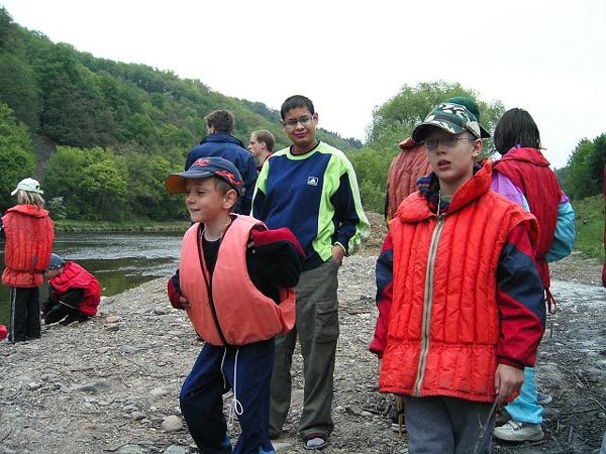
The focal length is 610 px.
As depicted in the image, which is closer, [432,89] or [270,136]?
[270,136]

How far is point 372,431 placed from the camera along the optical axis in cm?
439

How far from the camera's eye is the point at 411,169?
438 cm

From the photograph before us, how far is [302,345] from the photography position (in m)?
4.28

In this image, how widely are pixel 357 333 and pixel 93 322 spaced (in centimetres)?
450

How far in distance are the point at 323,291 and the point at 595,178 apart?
43386 millimetres

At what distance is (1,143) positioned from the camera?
6366 centimetres

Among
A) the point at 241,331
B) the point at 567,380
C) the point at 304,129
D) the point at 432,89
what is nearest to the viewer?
the point at 241,331

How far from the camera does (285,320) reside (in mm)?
3484

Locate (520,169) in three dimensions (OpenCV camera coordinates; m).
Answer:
(1.38, -0.36, 3.85)

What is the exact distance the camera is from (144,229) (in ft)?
238

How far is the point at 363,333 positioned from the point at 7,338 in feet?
17.5

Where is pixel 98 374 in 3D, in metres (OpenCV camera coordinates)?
(-2.07, 1.50, 6.17)

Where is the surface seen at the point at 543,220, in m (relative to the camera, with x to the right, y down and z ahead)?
(1.56, -0.04, 3.93)

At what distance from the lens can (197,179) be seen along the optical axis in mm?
3500

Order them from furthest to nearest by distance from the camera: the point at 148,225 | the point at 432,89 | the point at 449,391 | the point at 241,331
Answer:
the point at 148,225 > the point at 432,89 > the point at 241,331 > the point at 449,391

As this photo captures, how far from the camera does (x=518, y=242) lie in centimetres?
254

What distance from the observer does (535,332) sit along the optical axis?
95.7 inches

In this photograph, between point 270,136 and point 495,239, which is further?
point 270,136

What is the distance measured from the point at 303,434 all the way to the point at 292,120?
7.18 ft

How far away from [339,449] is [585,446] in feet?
5.21

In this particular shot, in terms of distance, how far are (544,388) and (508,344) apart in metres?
3.18

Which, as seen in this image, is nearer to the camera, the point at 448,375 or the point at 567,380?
the point at 448,375
